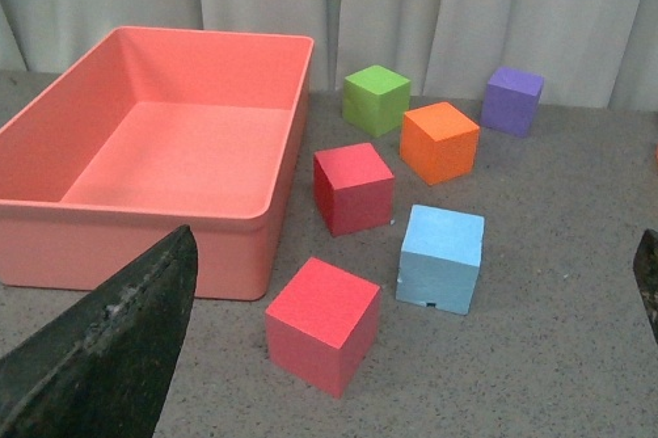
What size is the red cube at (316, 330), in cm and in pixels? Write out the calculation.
Physical size ≈ 8.0 cm
Endpoints: (293, 372), (349, 273)
Apparent size = √((349 - 293)² + (372 - 273)²) = 114 px
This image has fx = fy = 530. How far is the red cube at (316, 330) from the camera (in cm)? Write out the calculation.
Distance from the camera = focal length × physical size / apparent size = 530 × 8.0 / 114 = 37.2 cm
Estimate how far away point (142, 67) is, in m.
0.67
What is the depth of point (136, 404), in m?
0.08
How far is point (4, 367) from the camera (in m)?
0.06
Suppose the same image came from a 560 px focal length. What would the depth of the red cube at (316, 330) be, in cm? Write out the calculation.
Distance from the camera = focal length × physical size / apparent size = 560 × 8.0 / 114 = 39.3 cm
